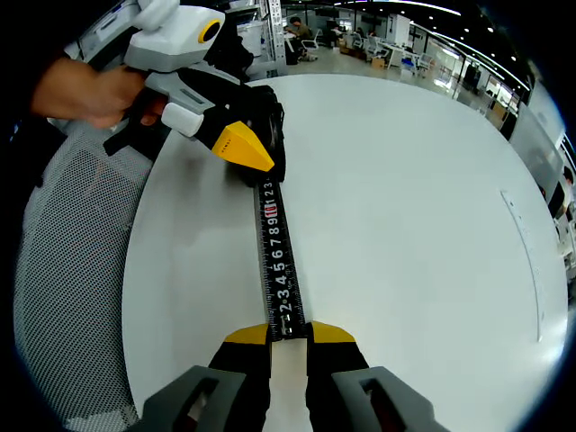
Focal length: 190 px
### Could a parallel gripper set to 1 centimetre close around the tape measure? Write 1 for yes and 0 for no.
0

### Range to the tape measure in centimeters? Roughly is fine. Spell it out.
Eleven centimetres

